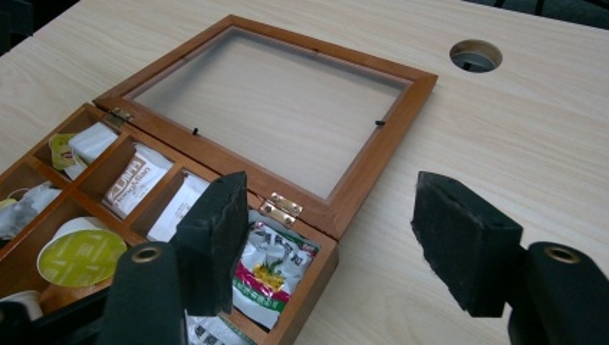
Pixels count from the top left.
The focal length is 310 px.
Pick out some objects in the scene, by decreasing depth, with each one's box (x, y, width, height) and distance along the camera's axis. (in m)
wooden compartment box: [0, 16, 437, 328]; 0.298 m
yellow green tea bag: [49, 134, 27, 37]; 0.269 m
white sachet: [69, 122, 49, 42]; 0.260 m
white sachet: [103, 144, 69, 74]; 0.253 m
white sachet: [147, 172, 63, 70]; 0.229 m
clear plastic wrapper: [0, 183, 60, 57]; 0.228 m

